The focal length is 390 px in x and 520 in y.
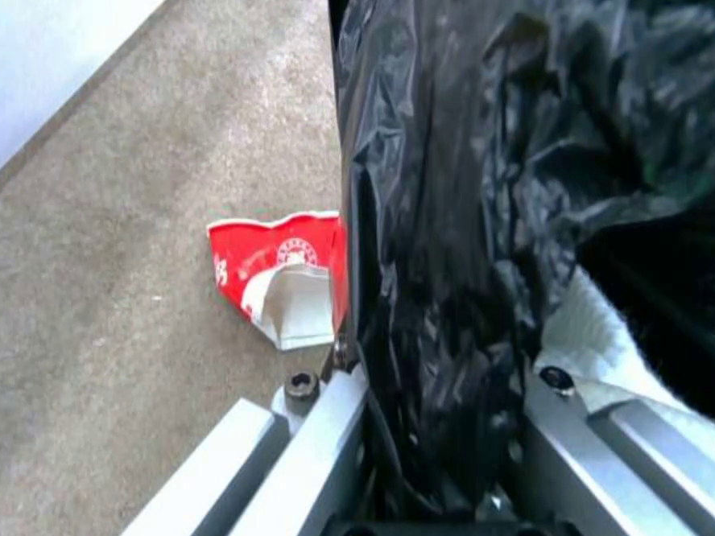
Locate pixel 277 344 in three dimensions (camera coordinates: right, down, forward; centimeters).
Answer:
(-7.7, 5.5, 38.0)

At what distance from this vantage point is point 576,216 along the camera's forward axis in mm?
79

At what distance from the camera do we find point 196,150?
17.63 inches

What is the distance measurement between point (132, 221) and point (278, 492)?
389mm

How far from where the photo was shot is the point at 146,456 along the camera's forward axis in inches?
12.70

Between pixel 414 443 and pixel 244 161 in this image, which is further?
pixel 244 161

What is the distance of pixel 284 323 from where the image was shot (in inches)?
14.79

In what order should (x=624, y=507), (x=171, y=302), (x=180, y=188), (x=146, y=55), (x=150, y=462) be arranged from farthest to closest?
(x=146, y=55) → (x=180, y=188) → (x=171, y=302) → (x=150, y=462) → (x=624, y=507)

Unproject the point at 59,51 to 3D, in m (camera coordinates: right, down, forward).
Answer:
(-0.284, -0.155, 0.372)

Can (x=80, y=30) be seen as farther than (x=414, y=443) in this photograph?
Yes

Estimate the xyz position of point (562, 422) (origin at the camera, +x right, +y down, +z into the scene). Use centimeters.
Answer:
(4.7, 2.6, 8.9)

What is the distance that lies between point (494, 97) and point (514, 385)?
0.04 meters

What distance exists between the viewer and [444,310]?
84 millimetres

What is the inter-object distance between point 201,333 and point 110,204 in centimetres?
14.0

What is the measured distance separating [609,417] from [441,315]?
0.05m

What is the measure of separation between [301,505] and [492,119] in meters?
0.07

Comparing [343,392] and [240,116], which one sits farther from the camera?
[240,116]

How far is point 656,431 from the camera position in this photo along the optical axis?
0.09 metres

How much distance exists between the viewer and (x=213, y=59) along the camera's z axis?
0.51 m

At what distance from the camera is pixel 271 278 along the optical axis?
0.34 m

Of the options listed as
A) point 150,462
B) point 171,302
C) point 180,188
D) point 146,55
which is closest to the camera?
point 150,462

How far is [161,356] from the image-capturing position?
13.99 inches

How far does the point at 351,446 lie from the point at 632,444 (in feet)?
0.20
